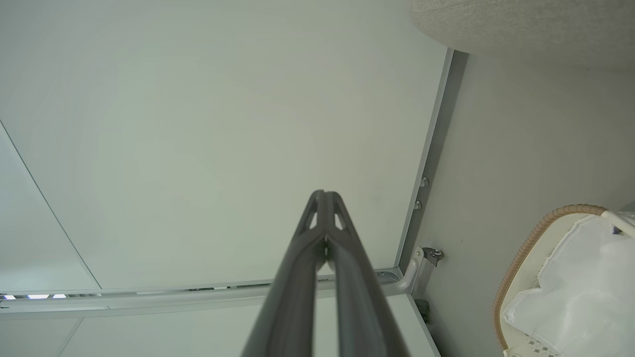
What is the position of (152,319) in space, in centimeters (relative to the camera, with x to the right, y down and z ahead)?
(-56.5, 48.8, 81.2)

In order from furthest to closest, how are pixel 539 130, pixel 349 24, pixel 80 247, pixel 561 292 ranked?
pixel 80 247 → pixel 349 24 → pixel 539 130 → pixel 561 292

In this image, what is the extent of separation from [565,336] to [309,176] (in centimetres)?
61.8

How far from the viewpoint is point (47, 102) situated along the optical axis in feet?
1.861

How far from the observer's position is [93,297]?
2.775 feet

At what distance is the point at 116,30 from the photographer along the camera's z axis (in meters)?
0.521

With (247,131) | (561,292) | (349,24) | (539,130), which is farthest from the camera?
(247,131)

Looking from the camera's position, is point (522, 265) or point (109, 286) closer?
point (522, 265)

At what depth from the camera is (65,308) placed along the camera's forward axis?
0.808 m

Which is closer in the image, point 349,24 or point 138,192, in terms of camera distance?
point 349,24

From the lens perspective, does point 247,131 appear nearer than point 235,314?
Yes

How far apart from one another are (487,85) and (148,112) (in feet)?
2.772

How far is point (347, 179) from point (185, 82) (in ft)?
1.684

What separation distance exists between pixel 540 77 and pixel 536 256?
1.098ft

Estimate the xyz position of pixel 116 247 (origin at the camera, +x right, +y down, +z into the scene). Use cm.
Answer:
(-66.7, 23.5, 78.8)

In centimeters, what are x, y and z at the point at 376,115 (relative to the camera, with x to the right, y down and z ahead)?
(16.5, -17.1, 67.6)

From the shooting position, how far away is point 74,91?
565 millimetres

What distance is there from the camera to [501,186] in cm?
54.3

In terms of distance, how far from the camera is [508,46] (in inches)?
9.11

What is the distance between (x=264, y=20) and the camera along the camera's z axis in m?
0.551

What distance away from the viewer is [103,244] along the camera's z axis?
776 mm

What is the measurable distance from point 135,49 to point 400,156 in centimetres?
73.6

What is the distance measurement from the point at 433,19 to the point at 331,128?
413 mm
